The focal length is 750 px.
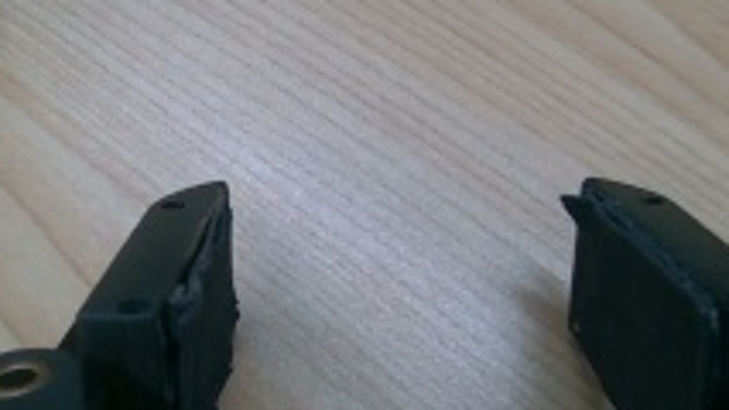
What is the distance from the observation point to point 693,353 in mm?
67

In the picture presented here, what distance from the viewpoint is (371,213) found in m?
0.117

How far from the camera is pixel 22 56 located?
13.2 cm

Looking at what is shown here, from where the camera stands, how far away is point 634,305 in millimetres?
78

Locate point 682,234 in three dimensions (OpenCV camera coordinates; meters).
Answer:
(0.033, 0.003, 0.077)

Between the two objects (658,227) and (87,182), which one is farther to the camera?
(87,182)

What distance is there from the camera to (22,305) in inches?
4.25

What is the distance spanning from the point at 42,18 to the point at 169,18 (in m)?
0.024

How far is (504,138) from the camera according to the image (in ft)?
0.409

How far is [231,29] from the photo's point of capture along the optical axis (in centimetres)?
13.6

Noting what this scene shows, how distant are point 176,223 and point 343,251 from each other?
3.6 centimetres

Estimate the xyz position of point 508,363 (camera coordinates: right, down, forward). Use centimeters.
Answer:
(2.0, 2.2, 10.5)

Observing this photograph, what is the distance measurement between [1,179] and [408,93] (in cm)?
6.9

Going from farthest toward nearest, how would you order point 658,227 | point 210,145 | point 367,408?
point 210,145 > point 367,408 > point 658,227

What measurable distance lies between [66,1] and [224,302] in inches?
3.29

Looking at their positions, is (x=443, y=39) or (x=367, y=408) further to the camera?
(x=443, y=39)

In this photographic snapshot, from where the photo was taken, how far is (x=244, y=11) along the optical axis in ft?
0.453

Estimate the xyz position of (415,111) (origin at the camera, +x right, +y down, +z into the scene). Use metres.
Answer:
(0.009, -0.016, 0.127)

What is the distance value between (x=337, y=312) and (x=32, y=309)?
0.045 meters

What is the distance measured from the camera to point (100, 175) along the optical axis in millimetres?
119

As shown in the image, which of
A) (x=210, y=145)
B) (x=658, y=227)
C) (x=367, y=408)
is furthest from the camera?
(x=210, y=145)

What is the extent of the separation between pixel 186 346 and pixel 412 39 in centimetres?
8.3

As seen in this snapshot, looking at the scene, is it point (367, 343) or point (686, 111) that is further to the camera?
point (686, 111)
